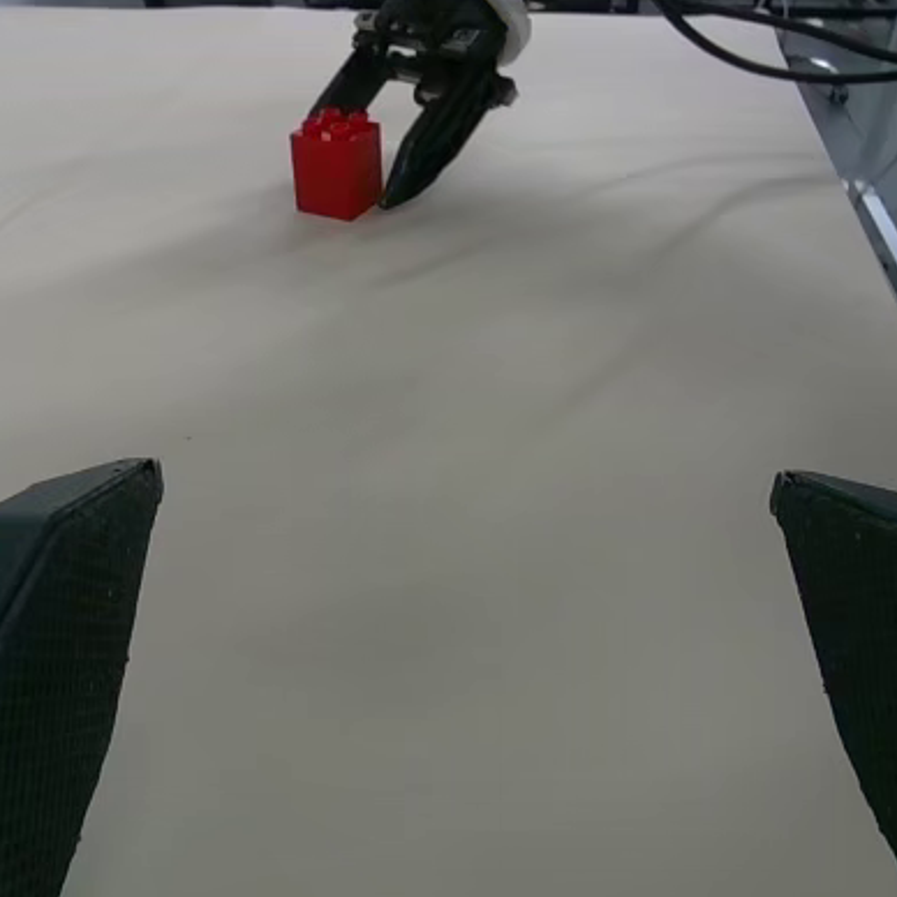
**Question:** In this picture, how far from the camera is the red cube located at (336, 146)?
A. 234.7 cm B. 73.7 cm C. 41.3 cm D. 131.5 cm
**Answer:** C

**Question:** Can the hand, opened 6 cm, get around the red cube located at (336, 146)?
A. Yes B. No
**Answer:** A

